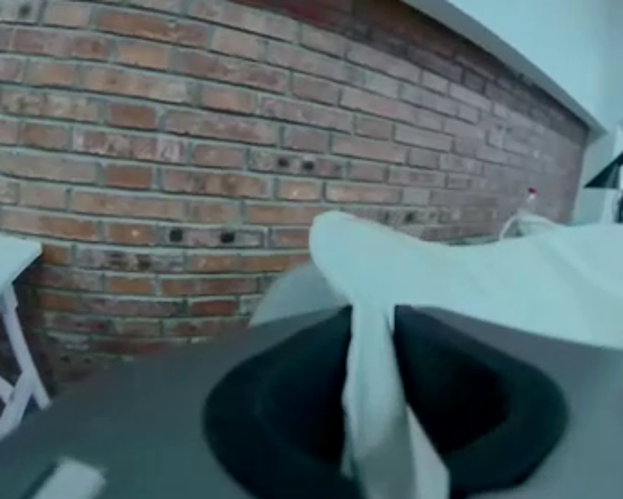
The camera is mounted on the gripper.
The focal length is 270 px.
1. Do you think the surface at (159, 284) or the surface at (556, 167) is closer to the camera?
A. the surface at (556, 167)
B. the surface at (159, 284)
B.
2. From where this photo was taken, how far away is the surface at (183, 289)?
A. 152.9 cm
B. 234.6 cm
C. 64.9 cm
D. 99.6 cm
C.
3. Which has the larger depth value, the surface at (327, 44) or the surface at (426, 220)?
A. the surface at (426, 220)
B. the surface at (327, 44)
A.
